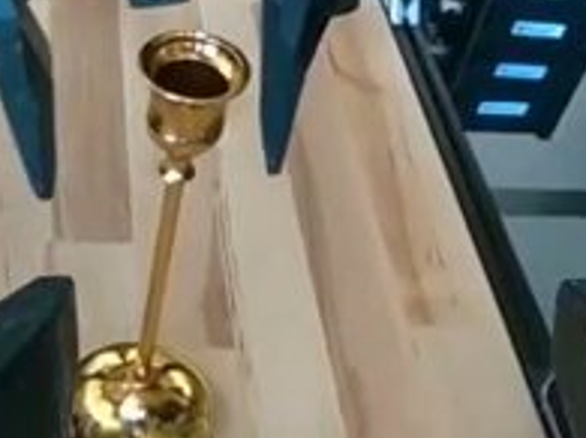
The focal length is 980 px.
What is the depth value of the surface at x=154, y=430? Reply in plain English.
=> Maybe 40.8 cm.
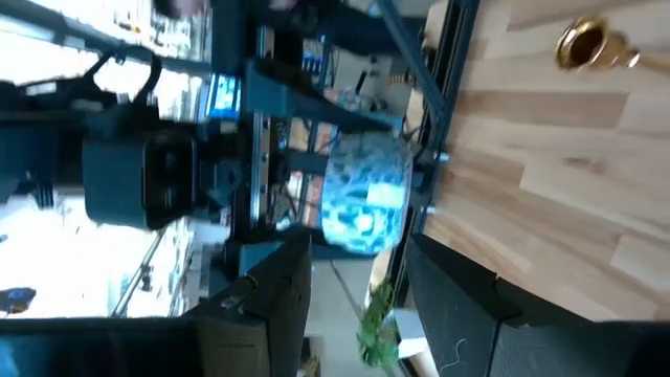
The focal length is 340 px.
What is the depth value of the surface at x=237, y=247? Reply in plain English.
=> Maybe 20.6 cm.
